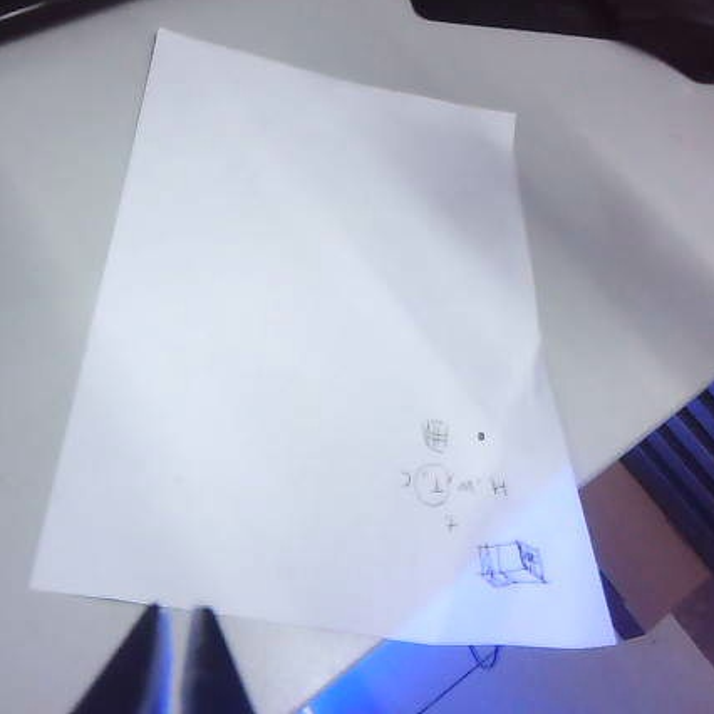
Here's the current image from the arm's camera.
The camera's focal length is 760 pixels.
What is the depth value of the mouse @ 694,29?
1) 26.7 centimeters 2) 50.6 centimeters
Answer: 2
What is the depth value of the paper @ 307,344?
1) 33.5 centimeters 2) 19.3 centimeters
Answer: 1
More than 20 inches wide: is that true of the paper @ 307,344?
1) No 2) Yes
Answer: 1
